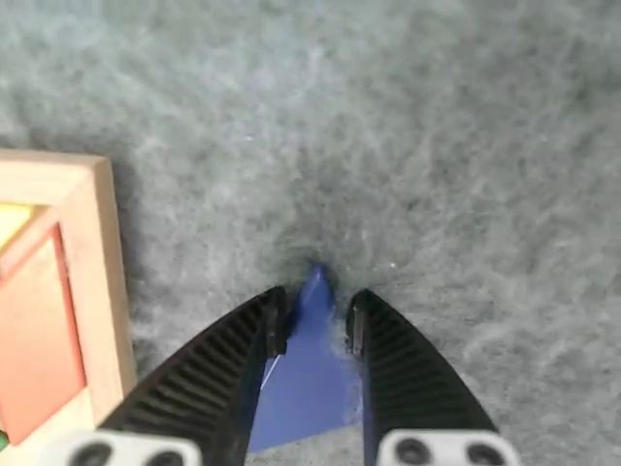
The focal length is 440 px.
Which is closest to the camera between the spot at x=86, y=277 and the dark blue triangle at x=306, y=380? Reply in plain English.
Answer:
The spot at x=86, y=277 and the dark blue triangle at x=306, y=380 differ in depth, and the closer of them is the spot at x=86, y=277.
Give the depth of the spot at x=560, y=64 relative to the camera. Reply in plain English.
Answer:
Along the camera's viewing axis, the spot at x=560, y=64 is 9 cm out.
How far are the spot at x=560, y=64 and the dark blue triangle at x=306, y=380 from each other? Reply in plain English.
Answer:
In the real scene, the spot at x=560, y=64 and the dark blue triangle at x=306, y=380 are separated by 10 cm, point to point.
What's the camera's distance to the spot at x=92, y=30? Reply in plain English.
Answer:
The depth of the spot at x=92, y=30 is 10 cm.
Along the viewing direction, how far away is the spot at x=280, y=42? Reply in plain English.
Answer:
In camera coordinates, the spot at x=280, y=42 has a depth of 9 cm.
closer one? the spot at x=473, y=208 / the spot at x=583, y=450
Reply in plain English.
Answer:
Looking at the spot at x=473, y=208 and the spot at x=583, y=450, the camera sits closer to the spot at x=473, y=208.
